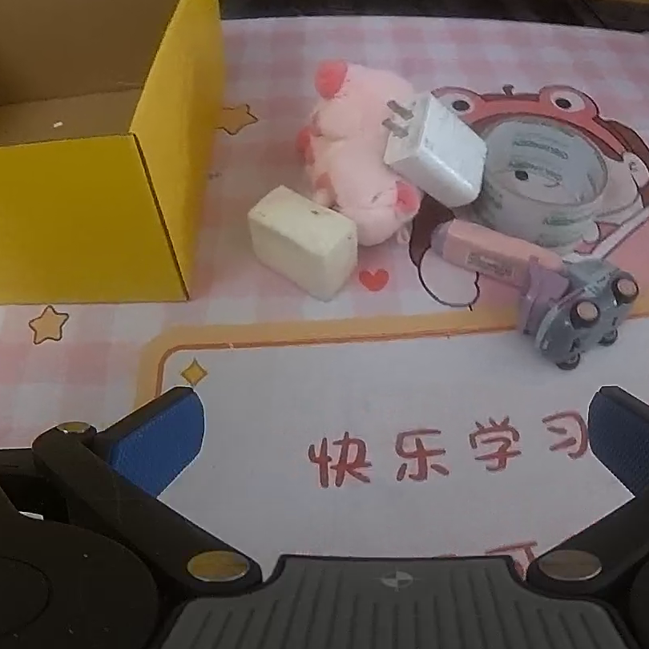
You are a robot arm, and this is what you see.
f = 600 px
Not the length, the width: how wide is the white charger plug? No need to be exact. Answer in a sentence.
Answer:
To grasp the white charger plug, the gripper must open about 6 centimetres.
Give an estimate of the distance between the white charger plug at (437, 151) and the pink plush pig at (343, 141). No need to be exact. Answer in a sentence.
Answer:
The straight-line distance between the white charger plug at (437, 151) and the pink plush pig at (343, 141) is 5 centimetres.
